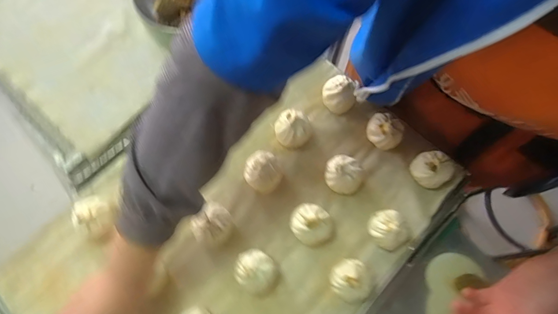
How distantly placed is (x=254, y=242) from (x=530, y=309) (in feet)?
1.046

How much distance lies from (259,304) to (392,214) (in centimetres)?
21.4

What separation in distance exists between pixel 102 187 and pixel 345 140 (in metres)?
0.374

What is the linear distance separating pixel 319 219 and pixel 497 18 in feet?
0.993

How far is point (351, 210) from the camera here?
1.609 ft

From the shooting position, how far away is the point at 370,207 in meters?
0.492

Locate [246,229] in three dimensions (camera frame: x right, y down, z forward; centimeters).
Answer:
(-4.7, 10.4, 48.9)

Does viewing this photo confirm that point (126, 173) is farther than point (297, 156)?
No

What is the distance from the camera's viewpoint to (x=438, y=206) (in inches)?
19.48

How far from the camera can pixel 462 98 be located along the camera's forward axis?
0.371 meters

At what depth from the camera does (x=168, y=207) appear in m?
0.325

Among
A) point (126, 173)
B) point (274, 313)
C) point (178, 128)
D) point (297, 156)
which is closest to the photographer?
point (178, 128)

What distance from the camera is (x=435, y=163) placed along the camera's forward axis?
470 millimetres

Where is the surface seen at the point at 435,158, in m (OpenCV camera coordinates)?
(0.216, 0.003, 0.473)

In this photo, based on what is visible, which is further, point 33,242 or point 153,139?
point 33,242

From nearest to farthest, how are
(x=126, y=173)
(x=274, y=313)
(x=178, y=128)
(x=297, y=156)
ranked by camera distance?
(x=178, y=128) → (x=126, y=173) → (x=274, y=313) → (x=297, y=156)

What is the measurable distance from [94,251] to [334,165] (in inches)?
14.15

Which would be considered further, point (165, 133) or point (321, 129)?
point (321, 129)

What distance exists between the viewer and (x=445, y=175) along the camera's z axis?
47.9cm

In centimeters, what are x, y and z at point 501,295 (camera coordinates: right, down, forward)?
(25.5, 15.8, 39.3)

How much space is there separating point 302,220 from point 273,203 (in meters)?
0.061

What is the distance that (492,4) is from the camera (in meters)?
0.213

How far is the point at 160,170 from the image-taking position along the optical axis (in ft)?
1.002
